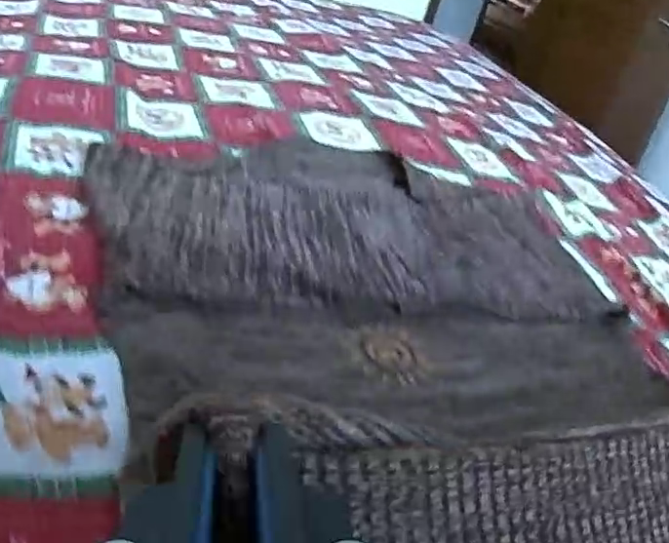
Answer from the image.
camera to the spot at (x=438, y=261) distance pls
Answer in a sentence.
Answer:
The z-distance from the camera to the spot at (x=438, y=261) is 456 mm.
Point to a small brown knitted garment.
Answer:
(x=348, y=252)
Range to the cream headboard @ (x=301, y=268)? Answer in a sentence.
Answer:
This photo doesn't show any cream headboard.
